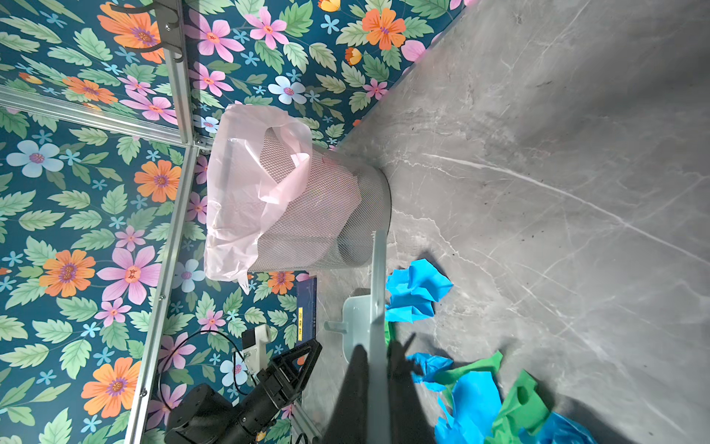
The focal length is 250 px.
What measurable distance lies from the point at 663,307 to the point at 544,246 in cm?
8.6

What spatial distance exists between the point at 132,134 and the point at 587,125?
1.025 meters

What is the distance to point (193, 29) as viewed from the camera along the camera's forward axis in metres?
0.452

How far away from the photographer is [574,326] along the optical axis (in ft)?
0.720

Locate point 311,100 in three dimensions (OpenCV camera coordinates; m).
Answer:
(-0.149, -0.268, 0.620)

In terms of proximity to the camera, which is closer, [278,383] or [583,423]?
[583,423]

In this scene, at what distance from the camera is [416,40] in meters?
0.460

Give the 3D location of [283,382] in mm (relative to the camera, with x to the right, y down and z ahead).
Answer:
(-142, 256, 403)

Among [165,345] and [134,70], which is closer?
[134,70]

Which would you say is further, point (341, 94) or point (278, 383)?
point (341, 94)

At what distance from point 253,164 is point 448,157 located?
0.273m

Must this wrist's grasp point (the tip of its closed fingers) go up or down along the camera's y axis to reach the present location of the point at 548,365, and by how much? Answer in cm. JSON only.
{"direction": "down", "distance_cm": 8.2}

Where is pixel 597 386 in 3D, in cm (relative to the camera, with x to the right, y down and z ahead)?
(18.3, 13.1, 20.2)

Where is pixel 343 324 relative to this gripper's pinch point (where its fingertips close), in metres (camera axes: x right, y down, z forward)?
(-0.063, 0.188, 0.482)

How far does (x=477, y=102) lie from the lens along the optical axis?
0.338m

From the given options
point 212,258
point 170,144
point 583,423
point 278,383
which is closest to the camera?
point 583,423

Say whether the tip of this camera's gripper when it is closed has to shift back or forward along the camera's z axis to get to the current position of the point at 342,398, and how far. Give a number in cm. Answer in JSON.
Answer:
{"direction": "back", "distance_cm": 2.8}

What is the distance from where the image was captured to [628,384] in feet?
0.613

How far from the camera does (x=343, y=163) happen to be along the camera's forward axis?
1.499ft

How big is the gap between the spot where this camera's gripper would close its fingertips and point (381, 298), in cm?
3.0

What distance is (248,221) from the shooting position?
333mm

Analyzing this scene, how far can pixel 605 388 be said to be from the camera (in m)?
0.197

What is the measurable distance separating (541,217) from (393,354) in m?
0.241

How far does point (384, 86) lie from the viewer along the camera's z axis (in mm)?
567

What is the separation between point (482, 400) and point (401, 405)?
0.918 feet

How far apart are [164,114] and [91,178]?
24.5 cm

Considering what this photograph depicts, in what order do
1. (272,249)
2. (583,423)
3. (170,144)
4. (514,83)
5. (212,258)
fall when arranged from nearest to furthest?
(583,423)
(514,83)
(212,258)
(272,249)
(170,144)
